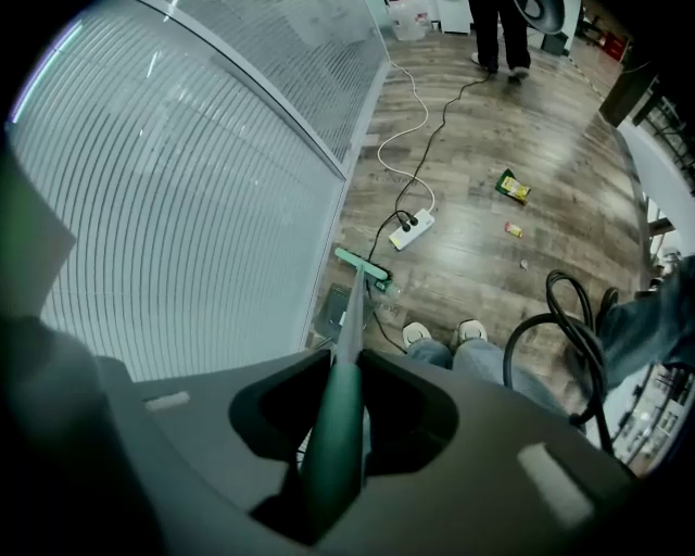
Prompt: In three-dimensional space, how far apart are the white power strip @ <415, 230> and pixel <343, 207>? (Unit: inches)
Response: 15.3

Prompt: At what distance from the camera does pixel <255, 310> appear? (Unit: inches)
Response: 22.0

Prompt: What's the depth to the white power strip @ <415, 230>? (Unit: inches)
Response: 24.9

Prompt: What's farther from the viewpoint: pixel <224, 209> or pixel <337, 207>?
Response: pixel <337, 207>

Prompt: which is deeper pixel <285, 128> or pixel <426, 159>
Response: pixel <426, 159>

Prompt: I'd like the distance from the camera to pixel <343, 207>. (Unit: inches)
Response: 32.3

Prompt: Tell me the distance from the camera to pixel <219, 191>. (Unit: inches)
Response: 13.5

